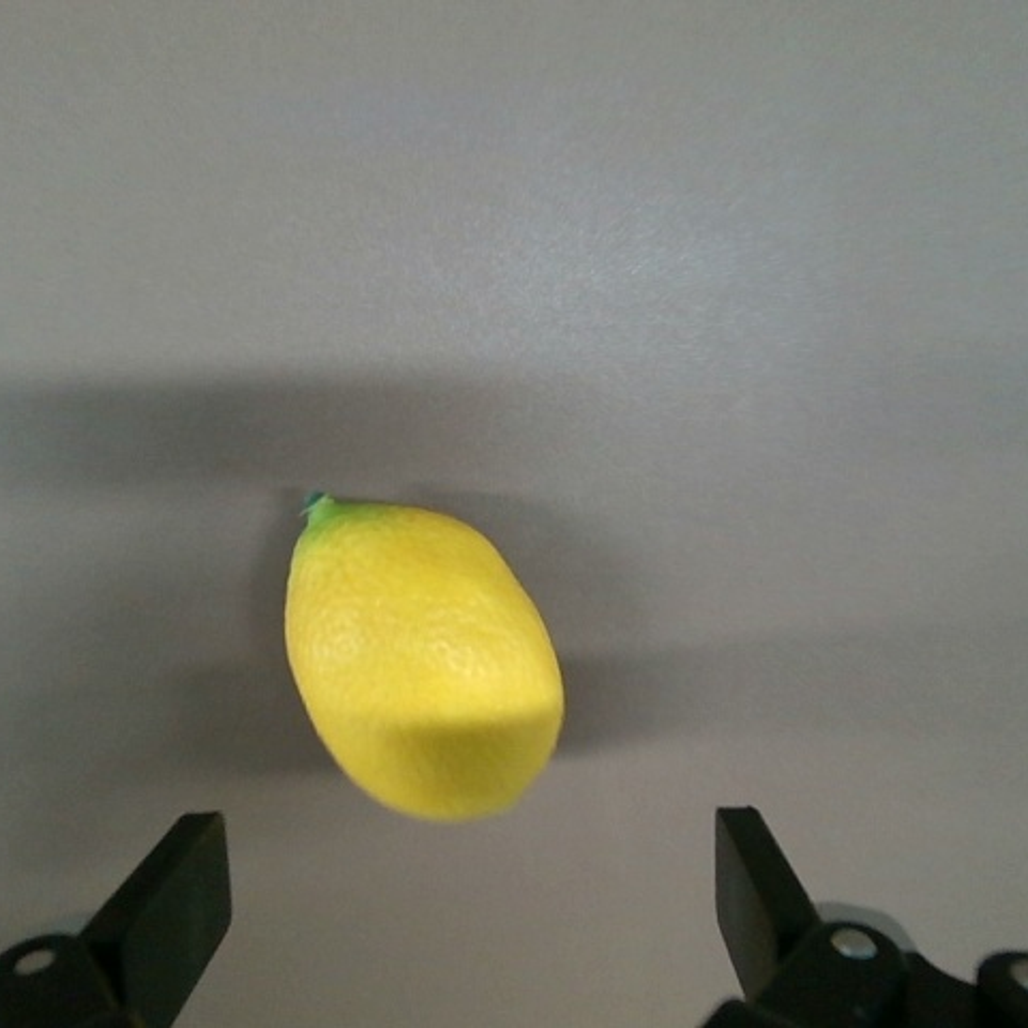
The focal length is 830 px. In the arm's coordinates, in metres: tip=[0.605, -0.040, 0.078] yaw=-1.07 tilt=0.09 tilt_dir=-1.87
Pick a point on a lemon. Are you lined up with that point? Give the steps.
Lemon: at (425, 664)
Spot straight below the gripper: (472, 758)
Error right in the image ≈ -0.010 m
Error up in the image ≈ 0.021 m
Image right, in the arm's axes = (cos(yaw), sin(yaw)) = (cos(-1.07), sin(-1.07)) = (0.480, -0.877)
Image up, in the arm's axes = (-sin(yaw), cos(yaw)) = (0.877, 0.480)
Move = error right × image right + error up × image up = -0.010 × (0.480, -0.877) + 0.021 × (0.877, 0.480) = (0.014, 0.019) m
New position = tip + move = (0.605, -0.040) + (0.014, 0.019) = (0.619, -0.021) m
Distance to move = √(0.014² + 0.019²) = 0.024 m
Lined up (within 0.02 m)? 0.024 ≥ 0.02, so no
